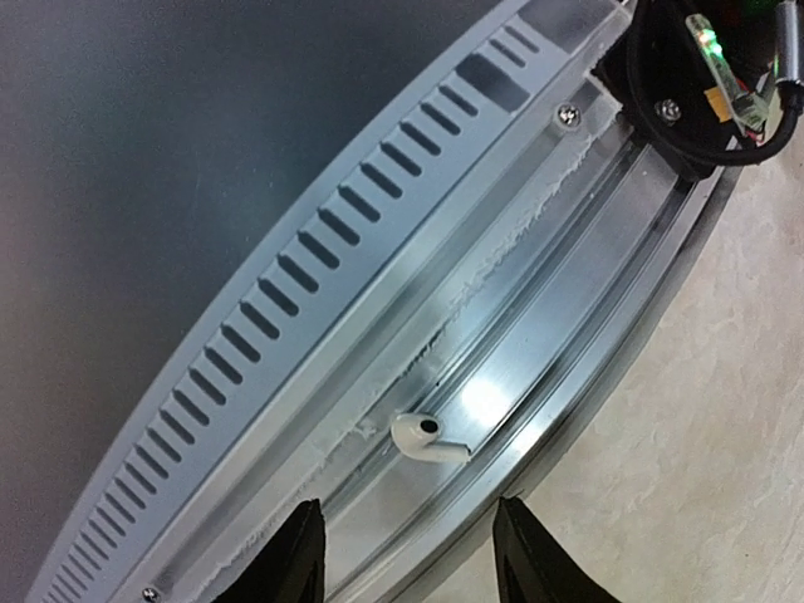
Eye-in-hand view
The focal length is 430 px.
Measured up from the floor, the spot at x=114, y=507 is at 0.000 m.
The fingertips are 0.059 m off the floor.
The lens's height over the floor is 0.152 m.
